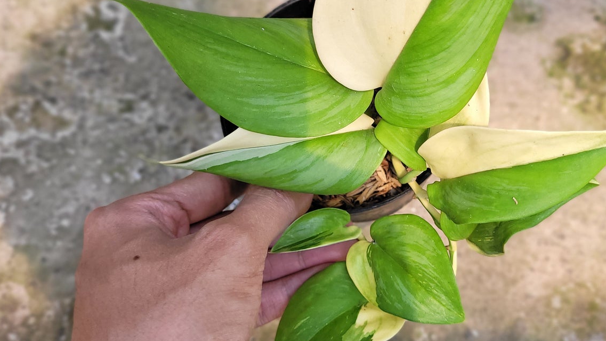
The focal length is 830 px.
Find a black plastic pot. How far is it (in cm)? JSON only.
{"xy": [366, 209], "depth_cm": 38.2}
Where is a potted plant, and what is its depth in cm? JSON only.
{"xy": [389, 100], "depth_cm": 33.5}
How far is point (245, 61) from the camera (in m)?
0.311
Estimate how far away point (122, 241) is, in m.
0.323
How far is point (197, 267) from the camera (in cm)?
31.0
